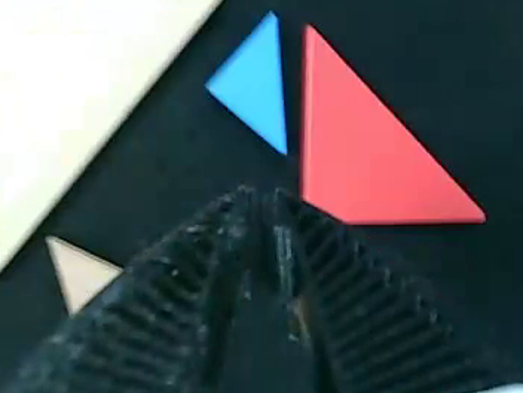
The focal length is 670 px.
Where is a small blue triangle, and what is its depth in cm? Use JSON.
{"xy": [248, 81], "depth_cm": 22.8}
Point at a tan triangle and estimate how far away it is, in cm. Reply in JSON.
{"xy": [82, 274], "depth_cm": 21.7}
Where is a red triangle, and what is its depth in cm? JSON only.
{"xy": [370, 173], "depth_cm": 24.1}
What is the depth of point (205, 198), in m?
0.23
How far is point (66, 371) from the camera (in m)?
0.09
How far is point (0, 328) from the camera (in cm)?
21.9
